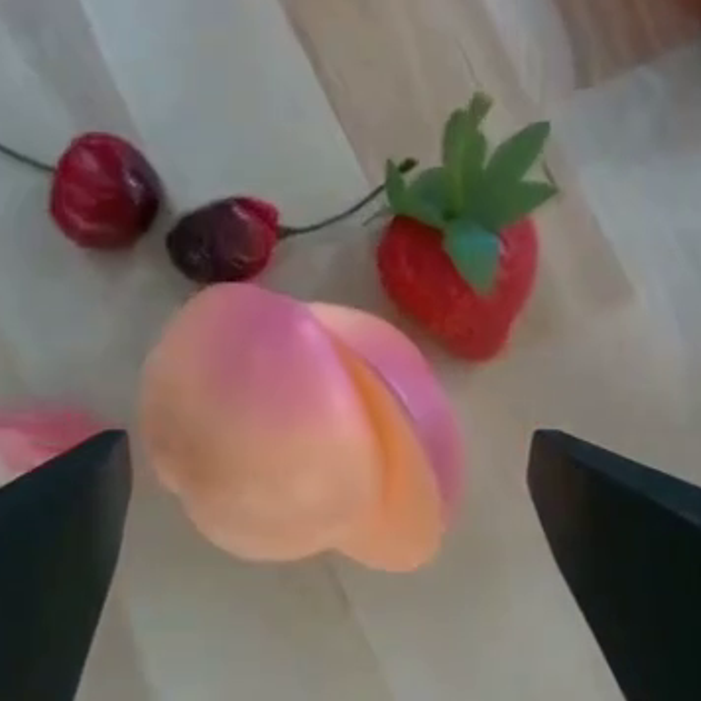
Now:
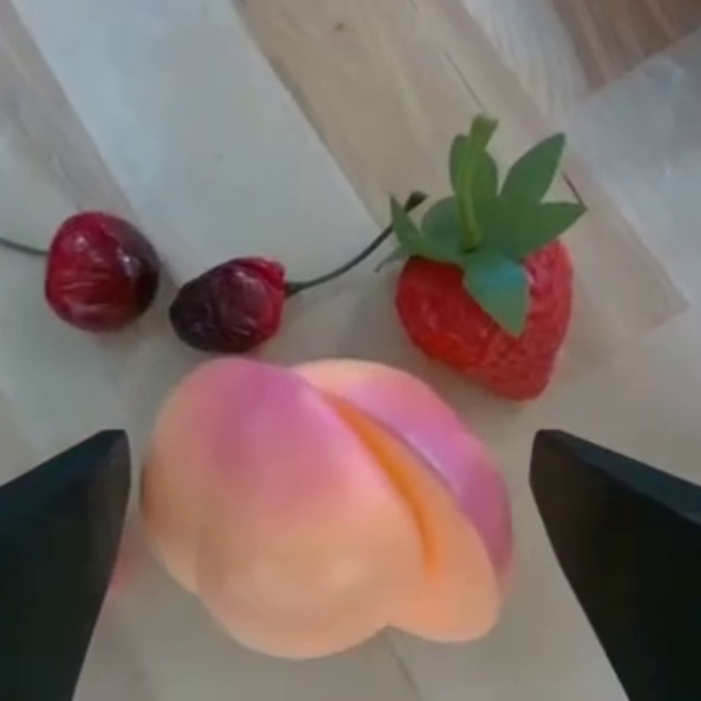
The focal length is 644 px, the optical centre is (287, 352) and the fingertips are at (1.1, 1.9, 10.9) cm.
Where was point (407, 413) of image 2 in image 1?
[390, 359]
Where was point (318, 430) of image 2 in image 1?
[312, 363]
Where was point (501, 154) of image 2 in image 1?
[491, 133]
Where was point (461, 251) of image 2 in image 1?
[444, 216]
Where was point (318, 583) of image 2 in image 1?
[291, 498]
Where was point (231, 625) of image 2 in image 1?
[204, 525]
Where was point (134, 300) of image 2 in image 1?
[134, 223]
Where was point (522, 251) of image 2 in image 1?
[497, 223]
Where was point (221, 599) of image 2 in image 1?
[200, 501]
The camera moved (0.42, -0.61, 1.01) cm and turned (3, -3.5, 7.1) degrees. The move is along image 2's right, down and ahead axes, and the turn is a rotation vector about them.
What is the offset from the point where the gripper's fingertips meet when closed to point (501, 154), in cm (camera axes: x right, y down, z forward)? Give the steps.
In image 1: (491, 133)
Lens distortion: small, but the point shifts too little to triangulate reliably
Depth by eye ~ 13.8 cm
Right of the camera = (x - centre x) * depth / focal length = (501 - 287) * 13.8 / 644 = 4.6 cm
Down from the camera = (y - centre y) * depth / focal length = (154 - 352) * 13.8 / 644 = -4.2 cm
Offset = (right, down, depth) - fingertips = (4.6, -4.2, 13.8) - (1.1, 1.9, 10.9) = (3.5, -6.1, 2.9) cm
Between the fingers? no
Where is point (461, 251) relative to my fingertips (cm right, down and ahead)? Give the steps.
In image 1: (444, 216)
Lens distortion: small
Without the rotation = (444, 216) rotated by (-3, 3.5, -7.1) degrees = (468, 228)
Shift in y = 228 - 251 = -23 px
Pixels from centre = 228 - 352 = -124 px
Depth = (focal length * move down - pixels from centre * move ahead) / shift = (644 * (-0.61) - (-124) * 1.01) / (-23) = (-392.84 - (-125.24)) / (-23) = -267.6 / (-23) = 11.6 cm
Right of the camera = (x - centre x) * depth / focal length = (461 - 287) * 11.6 / 644 = 3.1 cm
Down from the camera = (y - centre y) * depth / focal length = (251 - 352) * 11.6 / 644 = -1.8 cm
Offset = (right, down, depth) - fingertips = (3.1, -1.8, 11.6) - (1.1, 1.9, 10.9) = (2.0, -3.7, 0.7) cm
Between the fingers? no
